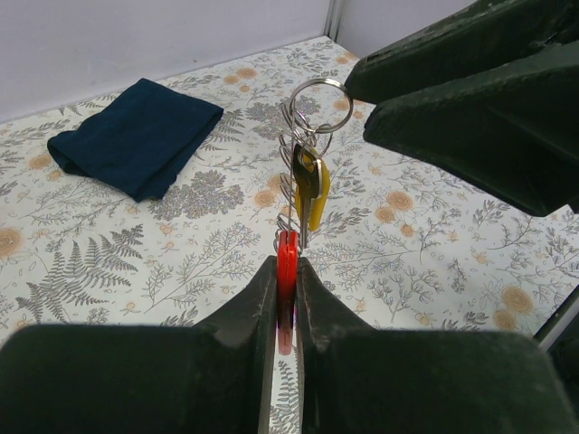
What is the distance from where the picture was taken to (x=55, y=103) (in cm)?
59.3

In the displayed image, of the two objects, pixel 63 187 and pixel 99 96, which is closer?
pixel 63 187

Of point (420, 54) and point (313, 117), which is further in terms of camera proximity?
point (313, 117)

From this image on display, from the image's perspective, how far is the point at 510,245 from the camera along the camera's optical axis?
509 millimetres

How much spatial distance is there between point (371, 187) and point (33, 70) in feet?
1.842

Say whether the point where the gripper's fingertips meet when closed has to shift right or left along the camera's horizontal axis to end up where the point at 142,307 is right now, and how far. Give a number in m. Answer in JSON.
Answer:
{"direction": "left", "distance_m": 0.165}

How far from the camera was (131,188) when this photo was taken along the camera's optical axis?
1.548 feet

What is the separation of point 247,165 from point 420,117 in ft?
1.508

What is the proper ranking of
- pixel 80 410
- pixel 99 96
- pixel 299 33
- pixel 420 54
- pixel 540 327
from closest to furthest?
pixel 80 410
pixel 420 54
pixel 540 327
pixel 99 96
pixel 299 33

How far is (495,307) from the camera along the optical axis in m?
0.444

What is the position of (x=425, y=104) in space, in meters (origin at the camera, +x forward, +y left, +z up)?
(0.101, -0.039, 0.034)

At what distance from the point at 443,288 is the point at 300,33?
0.673 m

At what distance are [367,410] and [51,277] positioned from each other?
47.5 centimetres

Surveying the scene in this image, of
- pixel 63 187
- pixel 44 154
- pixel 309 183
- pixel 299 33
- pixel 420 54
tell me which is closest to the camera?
pixel 420 54

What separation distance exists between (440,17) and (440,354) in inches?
31.00

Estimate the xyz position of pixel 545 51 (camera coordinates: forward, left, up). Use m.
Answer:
(0.098, -0.071, 0.048)

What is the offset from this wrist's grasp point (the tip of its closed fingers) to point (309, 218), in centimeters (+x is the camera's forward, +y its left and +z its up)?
(1.6, -1.2, 2.0)

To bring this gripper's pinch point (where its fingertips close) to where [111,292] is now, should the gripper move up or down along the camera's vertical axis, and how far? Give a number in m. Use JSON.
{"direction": "down", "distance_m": 0.063}

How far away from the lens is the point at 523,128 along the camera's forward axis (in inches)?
4.25

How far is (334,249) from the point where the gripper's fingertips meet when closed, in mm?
329

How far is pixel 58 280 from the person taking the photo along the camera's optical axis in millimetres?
403

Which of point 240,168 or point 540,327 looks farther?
point 240,168

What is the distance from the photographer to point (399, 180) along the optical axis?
56.5cm

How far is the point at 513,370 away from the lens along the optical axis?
0.032 metres

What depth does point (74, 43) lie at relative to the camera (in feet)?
1.826

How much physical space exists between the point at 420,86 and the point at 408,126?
1.05 inches

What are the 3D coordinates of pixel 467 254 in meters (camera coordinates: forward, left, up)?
(0.490, -0.246, -0.046)
